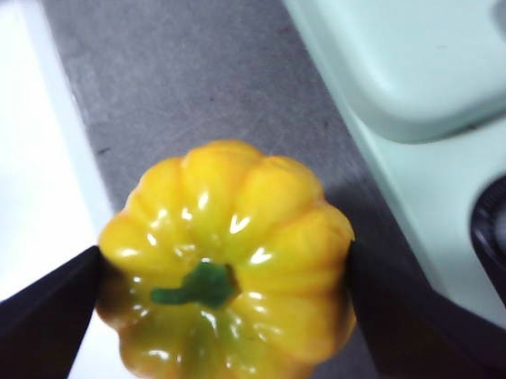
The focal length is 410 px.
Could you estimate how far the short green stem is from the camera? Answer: Somewhere near 4.1 inches.
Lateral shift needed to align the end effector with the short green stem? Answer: Something like 0.2 inches to the left.
